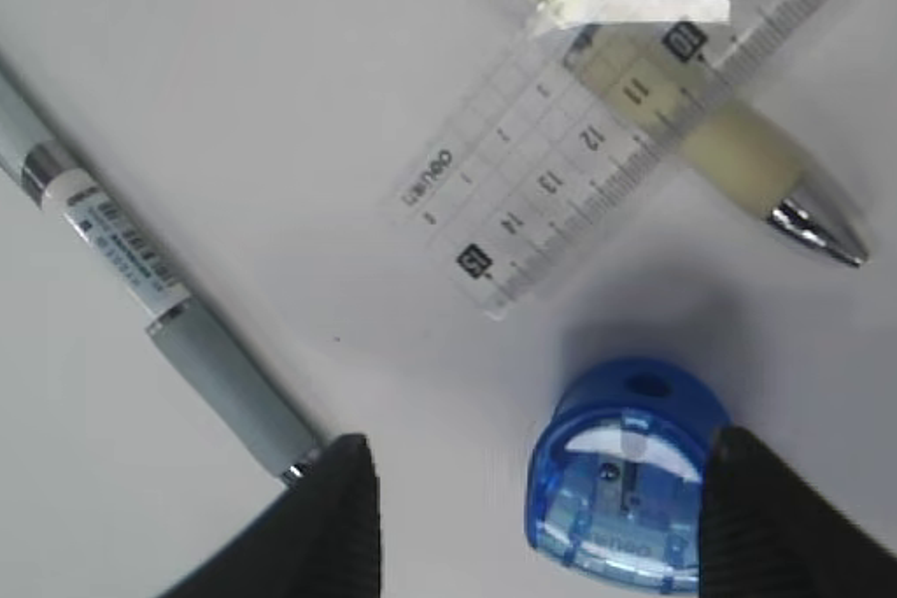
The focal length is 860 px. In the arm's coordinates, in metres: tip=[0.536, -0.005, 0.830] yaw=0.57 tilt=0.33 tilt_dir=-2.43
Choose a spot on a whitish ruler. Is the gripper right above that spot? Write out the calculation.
Whitish ruler: at (531, 163)
Spot straight below the gripper: (602, 316)
Offset right in the picture ≈ -0.011 m
Offset up in the picture ≈ 0.031 m
Picture right, in the arm's axes = (cos(yaw), sin(yaw)) = (cos(0.57), sin(0.57)) = (0.842, 0.540)
Picture up, in the arm's axes = (-sin(yaw), cos(yaw)) = (-0.540, 0.842)
Move = offset right * picture right + offset up * picture up = -0.011 * (0.842, 0.540) + 0.031 * (-0.540, 0.842) = (-0.026, 0.020) m
New position = tip + move = (0.536, -0.005) + (-0.026, 0.020) = (0.510, 0.015) m
Distance to move = sqrt((-0.026)^2 + 0.020^2) = 0.033 m
Lined up (within 0.02 m)? 0.033 >= 0.02, so no
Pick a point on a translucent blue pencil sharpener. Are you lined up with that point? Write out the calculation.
Translucent blue pencil sharpener: at (617, 465)
Spot straight below the gripper: (602, 316)
Offset right in the picture ≈ 0.008 m
Offset up in the picture ≈ -0.018 m
Picture right, in the arm's axes = (cos(yaw), sin(yaw)) = (cos(0.57), sin(0.57)) = (0.842, 0.540)
Picture up, in the arm's axes = (-sin(yaw), cos(yaw)) = (-0.540, 0.842)
Move = offset right * picture right + offset up * picture up = 0.008 * (0.842, 0.540) + (-0.018) * (-0.540, 0.842) = (0.016, -0.011) m
New position = tip + move = (0.536, -0.005) + (0.016, -0.011) = (0.552, -0.016) m
Distance to move = sqrt(0.016^2 + (-0.011)^2) = 0.019 m
Lined up (within 0.02 m)? 0.019 < 0.02, so yes
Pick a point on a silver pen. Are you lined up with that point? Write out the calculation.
Silver pen: at (190, 335)
Spot straight below the gripper: (602, 316)
Offset right in the picture ≈ -0.083 m
Offset up in the picture ≈ -0.013 m
Picture right, in the arm's axes = (cos(yaw), sin(yaw)) = (cos(0.57), sin(0.57)) = (0.842, 0.540)
Picture up, in the arm's axes = (-sin(yaw), cos(yaw)) = (-0.540, 0.842)
Move = offset right * picture right + offset up * picture up = -0.083 * (0.842, 0.540) + (-0.013) * (-0.540, 0.842) = (-0.063, -0.056) m
New position = tip + move = (0.536, -0.005) + (-0.063, -0.056) = (0.473, -0.061) m
Distance to move = sqrt((-0.063)^2 + (-0.056)^2) = 0.084 m
Lined up (within 0.02 m)? 0.084 >= 0.02, so no
